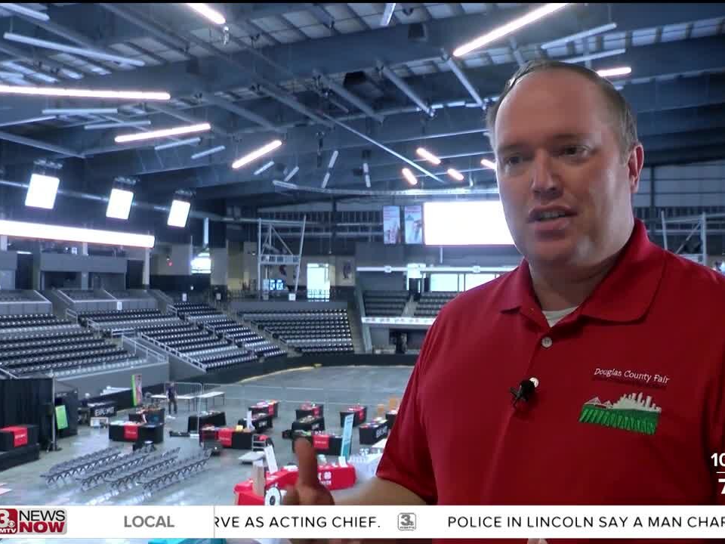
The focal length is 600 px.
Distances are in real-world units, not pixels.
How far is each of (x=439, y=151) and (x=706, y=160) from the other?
12396mm

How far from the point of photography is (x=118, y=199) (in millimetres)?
20102

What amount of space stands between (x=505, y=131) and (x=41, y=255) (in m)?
23.8

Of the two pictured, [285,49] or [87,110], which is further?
[87,110]

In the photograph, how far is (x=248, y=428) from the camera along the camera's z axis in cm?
1301

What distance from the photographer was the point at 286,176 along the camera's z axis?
19.9 metres

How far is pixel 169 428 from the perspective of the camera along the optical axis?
15.1m

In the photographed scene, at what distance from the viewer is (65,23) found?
593 centimetres

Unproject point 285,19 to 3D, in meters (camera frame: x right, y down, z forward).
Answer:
(-0.94, -3.13, 7.49)

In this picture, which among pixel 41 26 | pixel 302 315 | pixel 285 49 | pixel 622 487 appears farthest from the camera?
pixel 302 315

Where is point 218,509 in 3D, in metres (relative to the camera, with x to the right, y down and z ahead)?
(-0.28, 0.46, 1.19)

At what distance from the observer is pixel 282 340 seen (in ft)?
88.8

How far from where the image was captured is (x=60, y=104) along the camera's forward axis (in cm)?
1181

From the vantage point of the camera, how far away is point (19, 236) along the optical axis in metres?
20.2

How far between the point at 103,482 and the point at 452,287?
21212 mm

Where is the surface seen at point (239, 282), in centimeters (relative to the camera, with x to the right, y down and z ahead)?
(-623, 52, 3106)

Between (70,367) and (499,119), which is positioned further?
(70,367)

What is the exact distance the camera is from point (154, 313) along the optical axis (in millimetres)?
24328

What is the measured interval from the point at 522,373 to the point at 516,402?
0.06 metres

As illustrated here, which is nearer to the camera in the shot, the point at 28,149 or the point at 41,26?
the point at 41,26

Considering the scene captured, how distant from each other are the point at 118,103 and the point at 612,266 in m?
12.7

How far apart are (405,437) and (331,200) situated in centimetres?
2911

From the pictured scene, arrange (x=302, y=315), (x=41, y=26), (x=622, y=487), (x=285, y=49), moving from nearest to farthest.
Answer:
1. (x=622, y=487)
2. (x=41, y=26)
3. (x=285, y=49)
4. (x=302, y=315)
